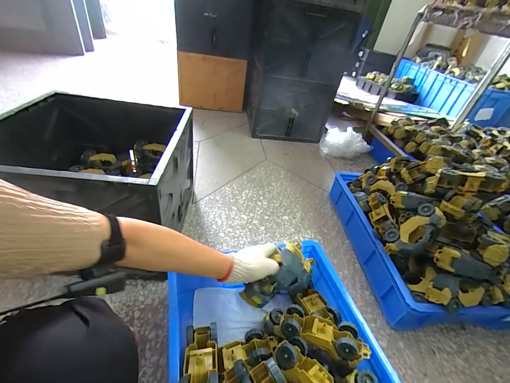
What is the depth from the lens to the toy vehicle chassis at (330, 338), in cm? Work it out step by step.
Opposite edges: (284, 314), (362, 359)
Real span across the view ≈ 18.4 cm
Span in pixels = sqrt((362 - 284)^2 + (359 - 314)^2) = 90 px
Focal length ≈ 250 px
Depth = focal length * real span / span in pixels = 250 * 18.4 / 90 = 51.1 cm
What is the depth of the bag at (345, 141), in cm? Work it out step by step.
Opposite edges: (320, 149), (371, 147)
Real span across the view ≈ 28.2 cm
Span in pixels = sqrt((371 - 320)^2 + (149 - 147)^2) = 51 px
Depth = focal length * real span / span in pixels = 250 * 28.2 / 51 = 138.2 cm
